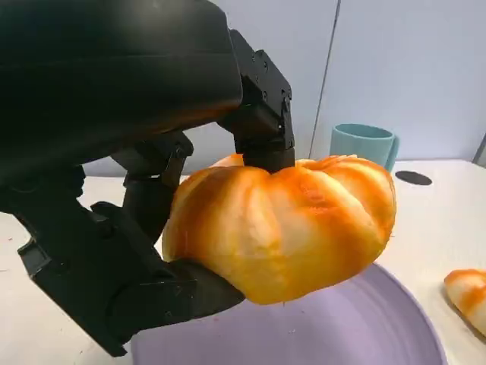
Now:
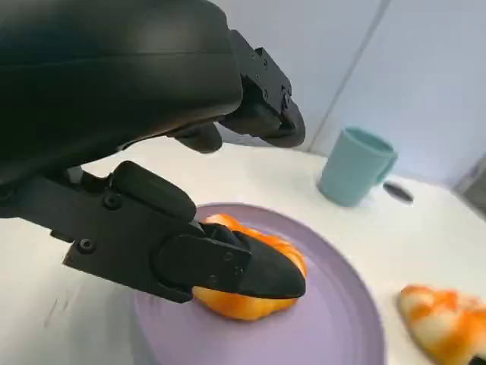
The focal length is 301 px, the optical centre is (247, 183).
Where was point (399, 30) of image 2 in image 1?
[364, 16]
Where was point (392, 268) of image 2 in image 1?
[427, 256]
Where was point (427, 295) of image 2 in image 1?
[476, 277]
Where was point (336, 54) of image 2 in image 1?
[307, 56]
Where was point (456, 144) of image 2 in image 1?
[460, 114]
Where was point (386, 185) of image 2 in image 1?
[397, 173]
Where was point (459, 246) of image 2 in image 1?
out of view
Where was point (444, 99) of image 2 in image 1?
[432, 72]
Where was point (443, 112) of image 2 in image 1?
[436, 85]
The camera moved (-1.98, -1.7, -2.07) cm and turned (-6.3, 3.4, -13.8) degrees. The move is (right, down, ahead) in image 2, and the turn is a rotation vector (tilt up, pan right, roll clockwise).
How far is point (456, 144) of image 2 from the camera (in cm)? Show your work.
Match in image 1: (460, 114)
Lens distortion: small
With the camera's turn undone = (460, 114) rotated by (6.3, -3.4, 13.8) degrees = (452, 133)
Disparity in y = 133 - 144 = -11 px
Pixels from centre = 133 - 183 = -50 px
Depth = (focal length * move down - pixels from centre * move ahead) / disparity = (301 * (-1.7) - (-50) * (-2.07)) / (-11) = (-511.7 - 103.5) / (-11) = -615.2 / (-11) = 55.9 cm
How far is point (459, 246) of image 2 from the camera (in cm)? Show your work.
Match in image 1: out of view, so can't triangulate
Depth: about 43.5 cm
